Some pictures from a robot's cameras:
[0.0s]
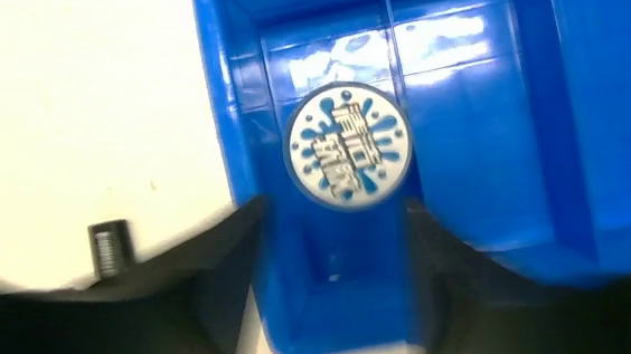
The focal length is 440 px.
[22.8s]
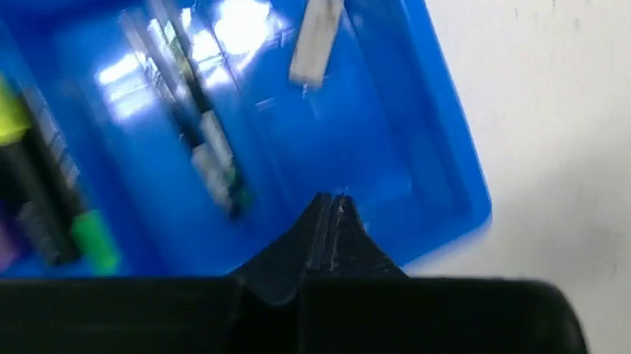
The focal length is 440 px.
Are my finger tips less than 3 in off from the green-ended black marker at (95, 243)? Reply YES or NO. NO
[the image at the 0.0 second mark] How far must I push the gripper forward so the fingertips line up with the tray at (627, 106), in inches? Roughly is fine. ~5 in
